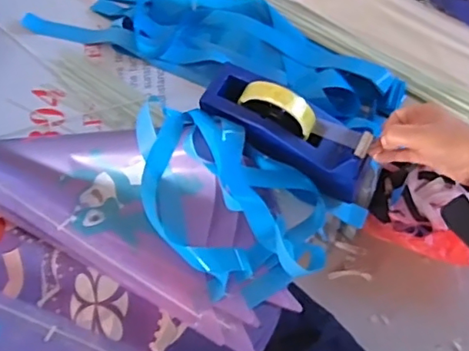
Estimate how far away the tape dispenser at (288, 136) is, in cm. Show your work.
Edge pixels: (207, 87), (376, 180)
Physical size ≈ 21.9 cm
Size in pixels = √((376 − 207)² + (180 − 87)²) = 193 px
Focal length ≈ 550 px
Distance from the camera = focal length × physical size / size in pixels = 550 × 21.9 / 193 = 62.4 cm
